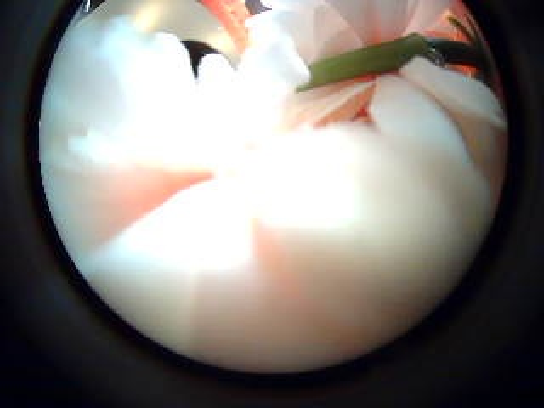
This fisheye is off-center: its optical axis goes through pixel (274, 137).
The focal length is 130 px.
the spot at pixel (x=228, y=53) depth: 43.1 cm.
